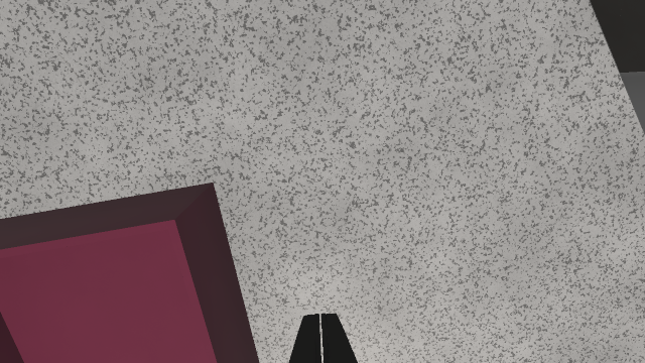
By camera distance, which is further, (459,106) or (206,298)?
(459,106)

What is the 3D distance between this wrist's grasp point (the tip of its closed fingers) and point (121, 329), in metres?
0.155

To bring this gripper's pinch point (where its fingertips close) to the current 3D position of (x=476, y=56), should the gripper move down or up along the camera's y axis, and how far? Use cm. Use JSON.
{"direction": "up", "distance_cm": 11.3}

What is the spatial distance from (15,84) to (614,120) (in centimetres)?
31.9

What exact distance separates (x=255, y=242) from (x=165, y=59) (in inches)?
4.27

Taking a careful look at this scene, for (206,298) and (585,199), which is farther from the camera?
(585,199)

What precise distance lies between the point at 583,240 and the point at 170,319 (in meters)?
0.256

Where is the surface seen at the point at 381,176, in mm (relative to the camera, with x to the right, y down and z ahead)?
(33, -3, 195)

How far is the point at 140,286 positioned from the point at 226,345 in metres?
0.071

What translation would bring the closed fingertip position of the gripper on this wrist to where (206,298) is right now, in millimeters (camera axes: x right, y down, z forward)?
(-51, 4, 33)

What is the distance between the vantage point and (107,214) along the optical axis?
0.161 meters

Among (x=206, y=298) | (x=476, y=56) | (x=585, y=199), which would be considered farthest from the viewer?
(x=585, y=199)

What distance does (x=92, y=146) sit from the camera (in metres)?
0.183

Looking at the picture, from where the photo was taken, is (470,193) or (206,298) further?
(470,193)

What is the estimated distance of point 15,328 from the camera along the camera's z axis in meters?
0.205

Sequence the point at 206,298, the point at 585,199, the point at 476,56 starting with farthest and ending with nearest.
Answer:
1. the point at 585,199
2. the point at 476,56
3. the point at 206,298

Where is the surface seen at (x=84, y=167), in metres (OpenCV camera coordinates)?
(-0.129, -0.007, 0.186)

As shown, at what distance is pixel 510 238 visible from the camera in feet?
0.683

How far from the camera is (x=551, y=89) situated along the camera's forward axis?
187 millimetres

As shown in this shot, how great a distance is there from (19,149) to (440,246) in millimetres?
239

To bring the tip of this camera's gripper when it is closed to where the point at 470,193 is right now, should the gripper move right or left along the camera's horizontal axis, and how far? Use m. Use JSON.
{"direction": "right", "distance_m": 0.086}

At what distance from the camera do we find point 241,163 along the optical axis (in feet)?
0.621

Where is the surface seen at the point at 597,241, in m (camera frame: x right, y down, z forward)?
(0.169, 0.037, 0.211)

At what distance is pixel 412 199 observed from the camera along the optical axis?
199mm

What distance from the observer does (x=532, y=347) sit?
22.9 cm

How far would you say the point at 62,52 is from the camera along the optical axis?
0.562 feet

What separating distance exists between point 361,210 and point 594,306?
0.552 feet
